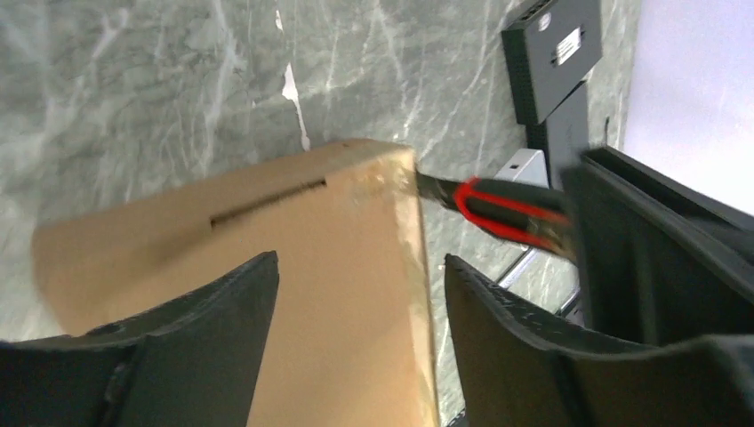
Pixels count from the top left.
**Which way to the box at pixel (320, 205) from the tool tip, left or right?**
left

**Ignoring left-right and up-down, how far ahead of the fingers along the gripper's pointing direction is the box at pixel (320, 205)?**
1.8 in

**how far to the red-and-black utility knife at pixel (517, 209) from the fingertips**
3.6 in

